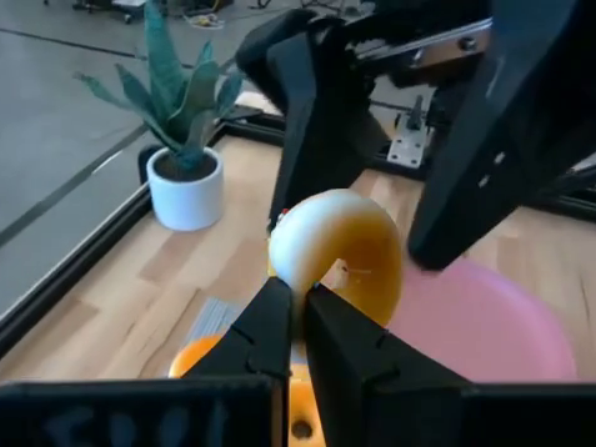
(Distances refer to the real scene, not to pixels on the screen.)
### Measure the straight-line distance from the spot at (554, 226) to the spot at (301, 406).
Approx. 459 millimetres.

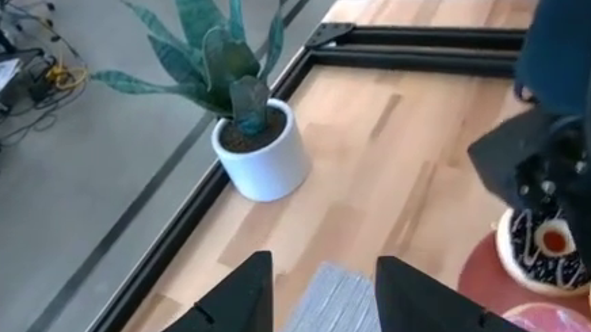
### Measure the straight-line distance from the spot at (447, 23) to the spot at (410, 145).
Approx. 241 millimetres.

